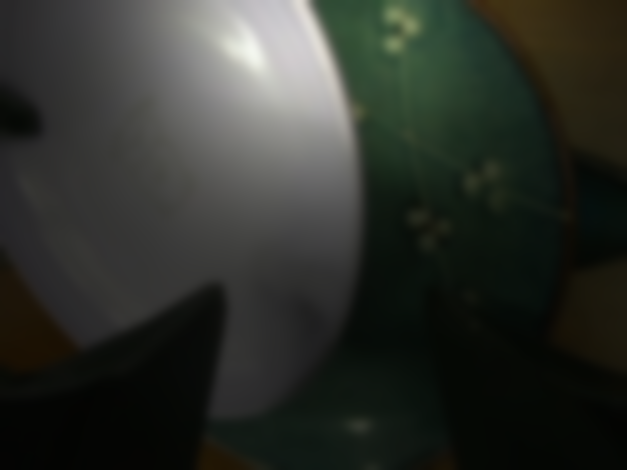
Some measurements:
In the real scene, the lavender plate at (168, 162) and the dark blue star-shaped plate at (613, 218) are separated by 16.1 cm, point to point.
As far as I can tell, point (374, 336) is 18.1 cm from the camera.
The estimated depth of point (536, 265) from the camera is 14.3 cm.
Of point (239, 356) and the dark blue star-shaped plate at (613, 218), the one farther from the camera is point (239, 356).
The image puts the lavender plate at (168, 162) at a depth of 17.8 cm.
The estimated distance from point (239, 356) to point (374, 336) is 5.4 cm.
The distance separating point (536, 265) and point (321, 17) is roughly 12.1 cm.
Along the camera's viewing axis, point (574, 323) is 18.5 cm out.
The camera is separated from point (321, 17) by 17.6 cm.
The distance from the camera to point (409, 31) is 16.1 cm.
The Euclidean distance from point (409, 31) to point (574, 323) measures 13.5 cm.
